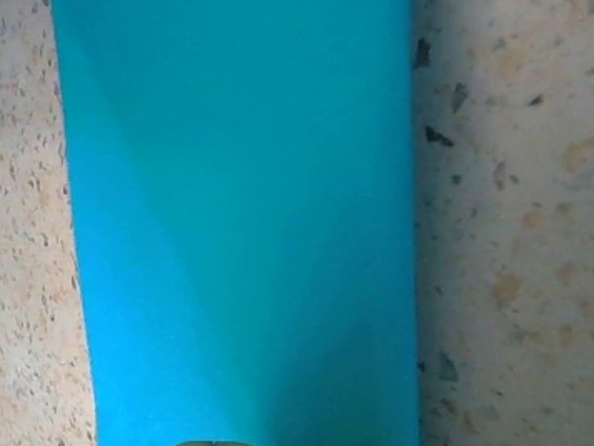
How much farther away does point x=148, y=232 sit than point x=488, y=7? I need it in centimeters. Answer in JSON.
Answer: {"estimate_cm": 5.3}
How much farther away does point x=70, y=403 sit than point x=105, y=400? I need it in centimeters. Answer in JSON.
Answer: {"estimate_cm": 2.3}
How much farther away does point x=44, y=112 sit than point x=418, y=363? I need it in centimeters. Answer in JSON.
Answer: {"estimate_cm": 6.8}
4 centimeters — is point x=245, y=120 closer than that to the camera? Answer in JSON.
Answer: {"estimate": false}
